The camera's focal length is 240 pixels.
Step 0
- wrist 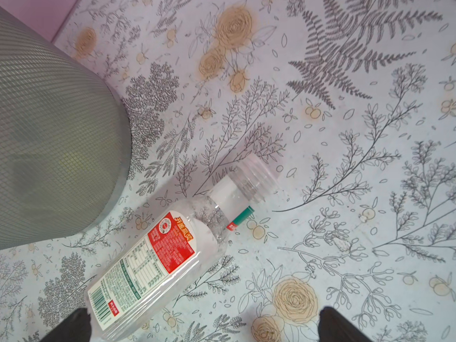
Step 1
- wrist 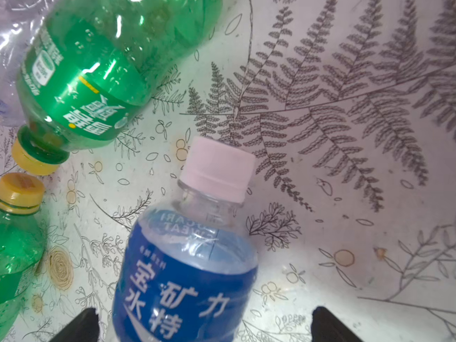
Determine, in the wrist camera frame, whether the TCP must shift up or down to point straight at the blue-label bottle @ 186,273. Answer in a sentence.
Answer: Shift up.
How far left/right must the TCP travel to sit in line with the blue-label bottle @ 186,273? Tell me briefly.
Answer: 0.6 cm left, more or less.
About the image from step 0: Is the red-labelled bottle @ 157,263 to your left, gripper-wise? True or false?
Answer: True
